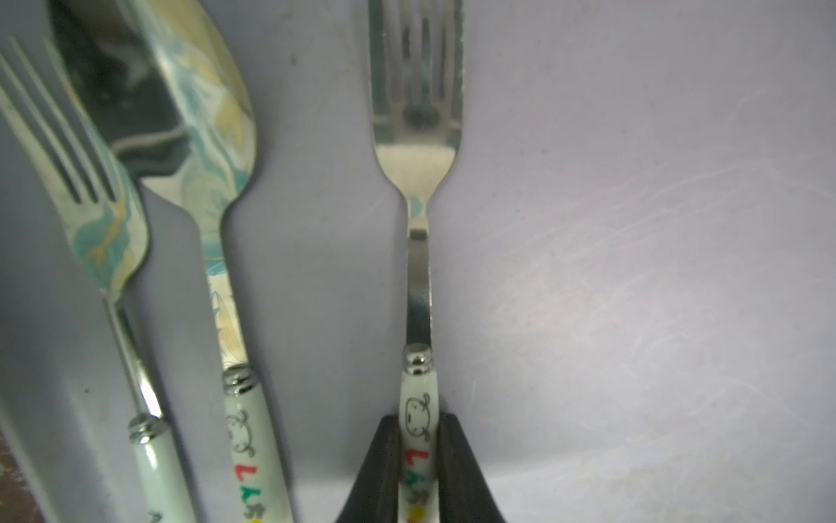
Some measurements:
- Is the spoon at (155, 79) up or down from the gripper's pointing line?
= up
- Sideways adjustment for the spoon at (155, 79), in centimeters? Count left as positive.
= 5.3
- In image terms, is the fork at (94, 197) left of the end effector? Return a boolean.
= true
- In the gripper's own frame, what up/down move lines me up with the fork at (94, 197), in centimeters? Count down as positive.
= -6.7
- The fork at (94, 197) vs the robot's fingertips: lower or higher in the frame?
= higher
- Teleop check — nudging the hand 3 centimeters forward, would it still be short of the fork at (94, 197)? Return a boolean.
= false
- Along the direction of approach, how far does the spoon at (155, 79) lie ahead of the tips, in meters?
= 0.006
